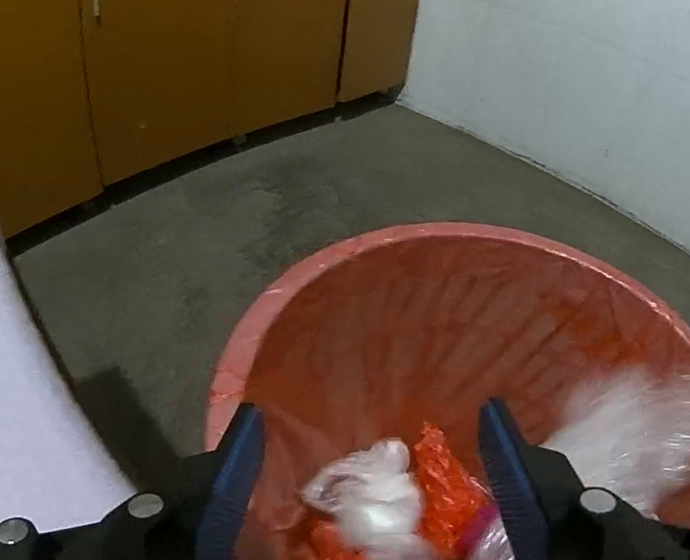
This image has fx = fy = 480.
Tell me the distance from the camera to the surface at x=554, y=227. Measure in centimeters. Format: JSON
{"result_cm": 123.9}

How much distance separates the camera from the surface at x=455, y=518? Measure in centimeters. Format: JSON
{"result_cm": 33.1}

Estimate how far from the lens the surface at x=306, y=326 is. Measure in centimeters. Format: JSON
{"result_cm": 26.3}

is the surface at x=634, y=377 further away than 10 centimeters from cam
Format: JSON
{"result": true}

Tell me the distance from the viewpoint to the surface at x=484, y=498. Measure in centimeters. Format: JSON
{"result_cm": 34.8}

Quick one: depth of the surface at x=638, y=236? Measure in centimeters. Format: JSON
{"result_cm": 126.3}

Along the viewing direction, how far away is the surface at x=610, y=145? Measure in centimeters. Format: JSON
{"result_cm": 128.2}

